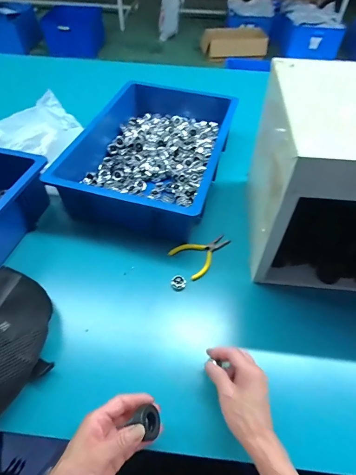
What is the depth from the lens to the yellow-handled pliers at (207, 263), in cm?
59.2
